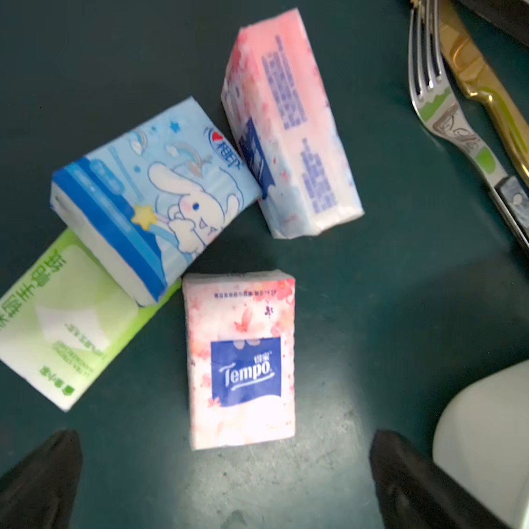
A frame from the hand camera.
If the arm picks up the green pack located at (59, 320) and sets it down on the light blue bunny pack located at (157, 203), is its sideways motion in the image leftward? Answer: no
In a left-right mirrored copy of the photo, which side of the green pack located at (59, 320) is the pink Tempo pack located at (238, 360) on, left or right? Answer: left
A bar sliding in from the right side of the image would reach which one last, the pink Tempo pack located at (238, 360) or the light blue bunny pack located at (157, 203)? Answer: the light blue bunny pack
